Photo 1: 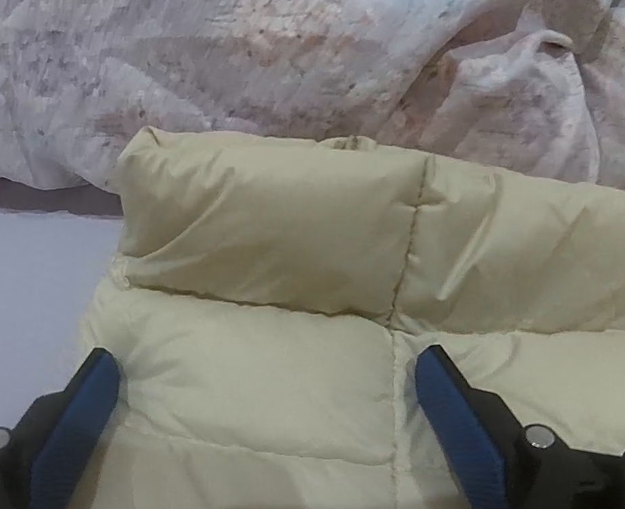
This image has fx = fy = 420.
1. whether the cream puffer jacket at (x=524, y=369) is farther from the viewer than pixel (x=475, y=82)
No.
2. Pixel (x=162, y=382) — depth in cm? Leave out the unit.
11.2
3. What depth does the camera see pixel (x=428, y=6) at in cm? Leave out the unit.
14.7
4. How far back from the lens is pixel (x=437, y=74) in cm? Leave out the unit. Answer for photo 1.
16.1
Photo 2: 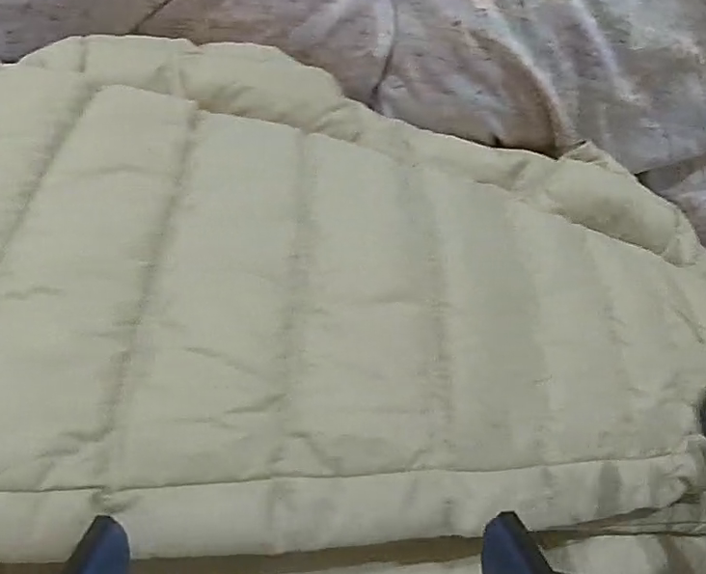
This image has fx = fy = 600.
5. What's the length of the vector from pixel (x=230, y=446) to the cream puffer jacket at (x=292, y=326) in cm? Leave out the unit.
4.6
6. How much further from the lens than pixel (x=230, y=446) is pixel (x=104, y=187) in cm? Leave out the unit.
4.5
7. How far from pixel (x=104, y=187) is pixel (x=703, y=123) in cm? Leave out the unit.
40.2
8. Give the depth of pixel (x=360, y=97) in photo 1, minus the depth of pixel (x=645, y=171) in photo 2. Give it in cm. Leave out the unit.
-25.9
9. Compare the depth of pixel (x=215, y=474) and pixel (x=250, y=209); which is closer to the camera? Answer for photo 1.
pixel (x=215, y=474)
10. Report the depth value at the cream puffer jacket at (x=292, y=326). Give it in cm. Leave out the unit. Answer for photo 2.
17.8
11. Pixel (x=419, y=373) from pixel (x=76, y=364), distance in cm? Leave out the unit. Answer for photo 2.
10.2
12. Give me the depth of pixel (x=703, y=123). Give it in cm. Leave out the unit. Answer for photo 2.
37.6
